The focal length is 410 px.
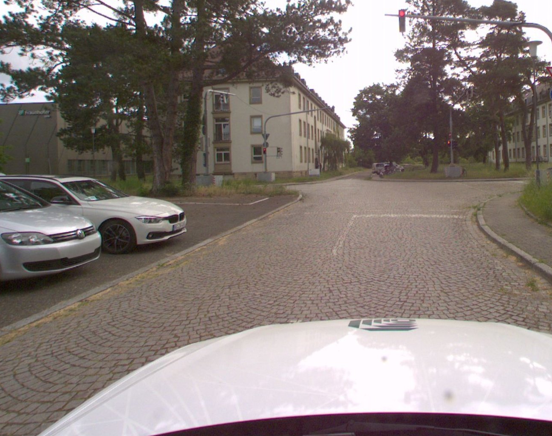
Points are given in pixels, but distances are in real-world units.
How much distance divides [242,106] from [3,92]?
32346mm

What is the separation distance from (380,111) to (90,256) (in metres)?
53.9

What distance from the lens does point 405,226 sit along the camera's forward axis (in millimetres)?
9784

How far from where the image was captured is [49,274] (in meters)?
6.58

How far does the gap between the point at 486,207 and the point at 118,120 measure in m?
39.2

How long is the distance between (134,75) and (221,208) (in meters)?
5.88

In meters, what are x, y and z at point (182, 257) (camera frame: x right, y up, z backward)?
(-1.64, -0.70, -8.65)

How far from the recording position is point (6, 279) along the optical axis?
6.38 m

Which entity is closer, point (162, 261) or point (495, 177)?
point (162, 261)

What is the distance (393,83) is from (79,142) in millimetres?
32141

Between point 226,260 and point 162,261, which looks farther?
point 162,261

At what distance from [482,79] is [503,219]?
2905cm

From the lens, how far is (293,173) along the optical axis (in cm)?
4965

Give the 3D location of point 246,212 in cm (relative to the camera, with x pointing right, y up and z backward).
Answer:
(-90, 23, -1530)

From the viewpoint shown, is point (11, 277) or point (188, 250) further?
point (188, 250)

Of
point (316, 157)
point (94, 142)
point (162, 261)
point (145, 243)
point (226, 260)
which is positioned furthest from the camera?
point (316, 157)

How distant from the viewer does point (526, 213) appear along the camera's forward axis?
9877 mm

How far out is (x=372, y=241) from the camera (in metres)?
8.08

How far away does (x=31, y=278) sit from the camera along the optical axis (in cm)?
653

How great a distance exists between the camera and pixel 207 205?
17.8 metres

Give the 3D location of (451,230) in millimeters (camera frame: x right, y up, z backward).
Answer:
(4081, -348, -9092)

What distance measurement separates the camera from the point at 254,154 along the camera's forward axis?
5361 cm

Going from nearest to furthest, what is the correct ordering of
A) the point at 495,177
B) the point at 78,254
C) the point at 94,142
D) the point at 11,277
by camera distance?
1. the point at 11,277
2. the point at 78,254
3. the point at 495,177
4. the point at 94,142
